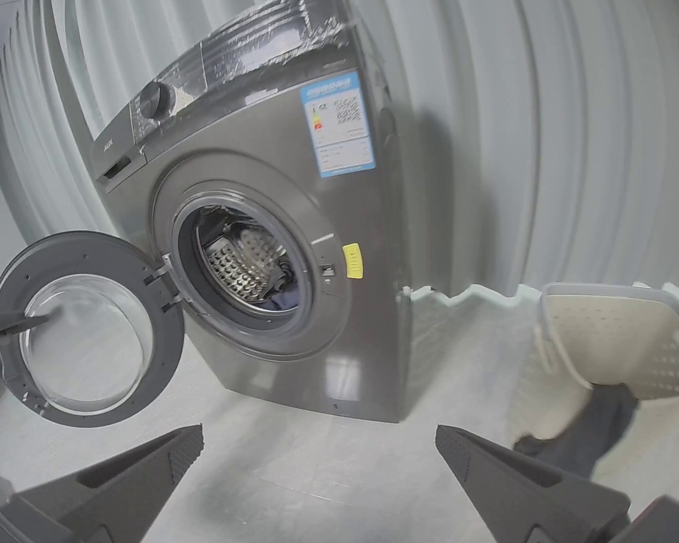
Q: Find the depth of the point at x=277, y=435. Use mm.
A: Around 600 mm.
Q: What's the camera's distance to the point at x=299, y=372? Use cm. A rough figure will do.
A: Around 55 cm.
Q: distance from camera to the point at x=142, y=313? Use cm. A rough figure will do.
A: Around 45 cm.
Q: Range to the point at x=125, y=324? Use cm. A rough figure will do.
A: Around 42 cm.
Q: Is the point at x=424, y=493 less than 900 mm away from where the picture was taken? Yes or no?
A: Yes.
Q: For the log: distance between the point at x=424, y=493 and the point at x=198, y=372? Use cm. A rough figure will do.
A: Around 90 cm.
